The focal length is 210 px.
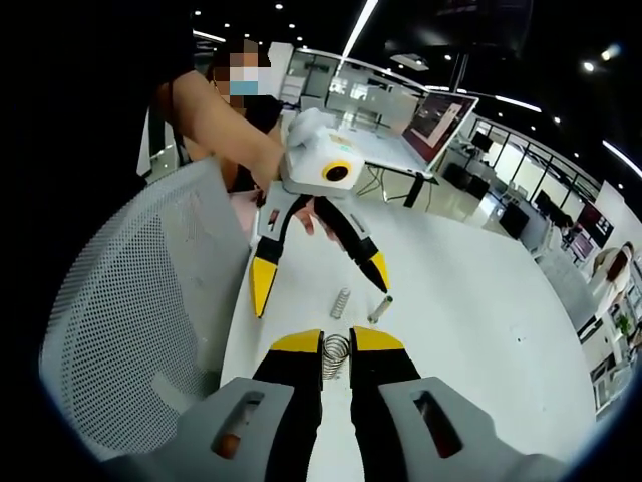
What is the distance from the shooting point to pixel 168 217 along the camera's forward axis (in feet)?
0.605

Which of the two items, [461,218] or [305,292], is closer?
[305,292]

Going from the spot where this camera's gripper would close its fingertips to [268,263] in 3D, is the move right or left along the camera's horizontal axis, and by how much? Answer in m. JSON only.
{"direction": "left", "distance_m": 0.056}

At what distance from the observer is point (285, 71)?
3847 millimetres

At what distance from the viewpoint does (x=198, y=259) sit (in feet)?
0.747

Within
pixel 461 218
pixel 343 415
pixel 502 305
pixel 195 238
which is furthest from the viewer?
pixel 461 218

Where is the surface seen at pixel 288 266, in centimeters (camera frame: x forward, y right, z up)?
(34.6, -6.8, -4.8)

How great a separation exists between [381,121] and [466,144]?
2.195 m

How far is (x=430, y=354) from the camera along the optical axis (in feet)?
0.887

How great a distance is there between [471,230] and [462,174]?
427.6 cm

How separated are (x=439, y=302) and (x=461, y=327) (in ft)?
0.232

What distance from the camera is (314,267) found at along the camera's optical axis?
359 mm

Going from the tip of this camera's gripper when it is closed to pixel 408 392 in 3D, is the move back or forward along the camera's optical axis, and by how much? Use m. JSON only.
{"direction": "back", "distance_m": 0.075}

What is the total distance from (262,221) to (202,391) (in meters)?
0.215

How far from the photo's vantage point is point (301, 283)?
32.7 cm

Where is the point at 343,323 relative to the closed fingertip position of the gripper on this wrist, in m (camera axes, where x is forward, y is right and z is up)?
(0.163, 0.016, -0.062)

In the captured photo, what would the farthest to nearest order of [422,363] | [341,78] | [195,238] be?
[341,78] → [422,363] → [195,238]

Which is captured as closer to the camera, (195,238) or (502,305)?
(195,238)

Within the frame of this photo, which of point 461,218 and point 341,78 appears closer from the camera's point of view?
point 461,218

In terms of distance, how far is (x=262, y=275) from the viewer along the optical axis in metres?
0.168

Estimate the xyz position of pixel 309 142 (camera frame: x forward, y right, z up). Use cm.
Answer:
(17.9, -1.8, 8.7)

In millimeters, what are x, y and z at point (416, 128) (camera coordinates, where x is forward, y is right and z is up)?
(612, 296, 372)

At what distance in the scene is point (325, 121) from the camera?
180mm

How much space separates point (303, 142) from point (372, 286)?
10.48 inches

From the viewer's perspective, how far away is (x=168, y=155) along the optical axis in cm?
215.6

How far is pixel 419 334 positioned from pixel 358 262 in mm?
177

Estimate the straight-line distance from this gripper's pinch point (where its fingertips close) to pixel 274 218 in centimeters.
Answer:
11.8
